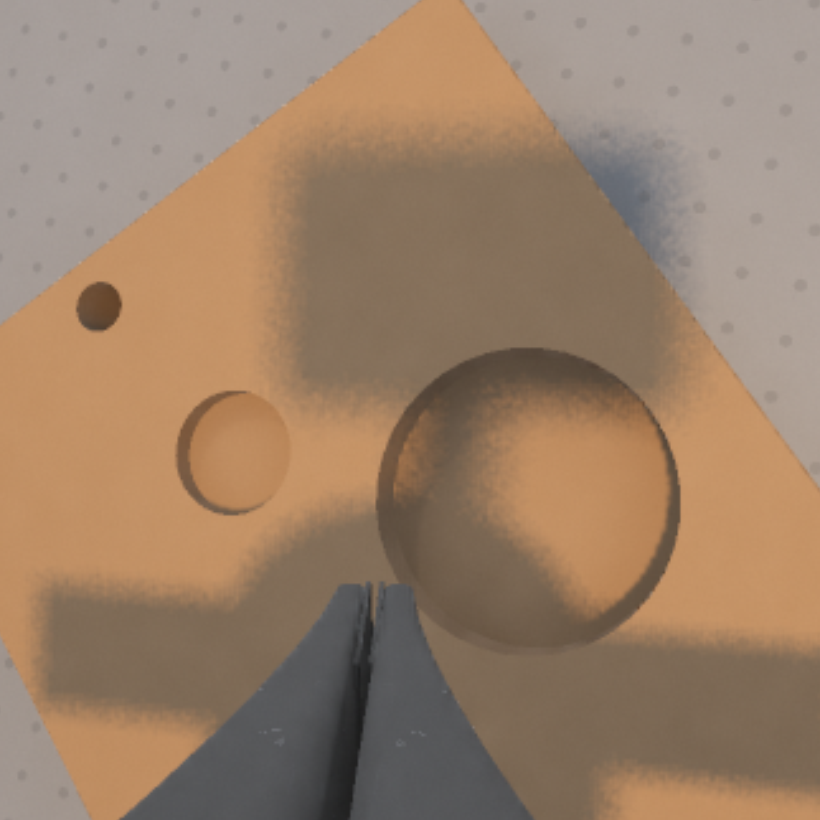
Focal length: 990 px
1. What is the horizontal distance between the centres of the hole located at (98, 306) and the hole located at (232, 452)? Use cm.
approx. 4.0cm
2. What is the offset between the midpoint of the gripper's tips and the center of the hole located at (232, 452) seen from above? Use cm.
approx. 4.8cm
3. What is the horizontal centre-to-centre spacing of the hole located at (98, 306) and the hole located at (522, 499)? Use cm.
approx. 8.9cm
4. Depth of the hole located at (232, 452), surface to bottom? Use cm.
approx. 0.5cm
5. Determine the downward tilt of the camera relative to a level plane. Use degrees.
approx. 73 deg
